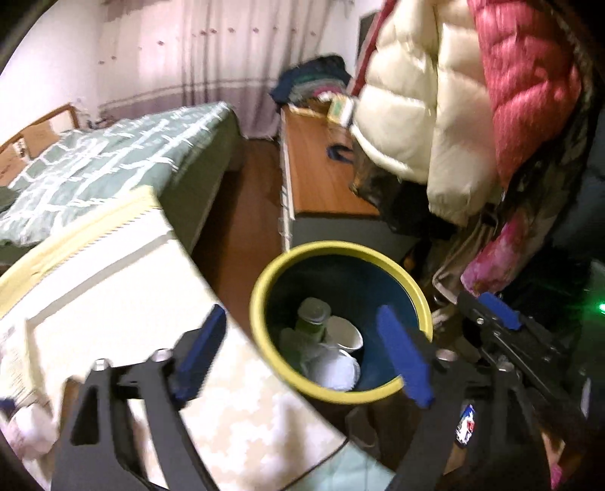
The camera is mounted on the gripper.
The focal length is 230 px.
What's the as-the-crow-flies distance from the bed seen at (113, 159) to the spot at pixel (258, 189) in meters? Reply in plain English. The distance from the bed seen at (113, 159) to the spot at pixel (258, 189) is 1.178 m.
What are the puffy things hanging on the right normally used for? Keeping warm in cold weather
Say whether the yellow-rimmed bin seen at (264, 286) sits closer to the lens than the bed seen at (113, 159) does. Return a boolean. True
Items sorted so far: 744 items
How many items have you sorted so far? 744 items
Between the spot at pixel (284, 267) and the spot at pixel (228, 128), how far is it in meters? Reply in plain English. The actual distance between the spot at pixel (228, 128) and the spot at pixel (284, 267) is close to 1.671 m.
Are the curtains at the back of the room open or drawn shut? They are drawn shut.
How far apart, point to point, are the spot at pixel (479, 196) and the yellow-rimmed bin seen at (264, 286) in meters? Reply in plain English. Between the spot at pixel (479, 196) and the yellow-rimmed bin seen at (264, 286), the distance is 0.318 m.
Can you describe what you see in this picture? A bedroom with a bed, closed curtains, a wooden-topped cabinet, hanging puffer jackets and a round bin with some rubbish in it, with gripper fingers in the foreground.
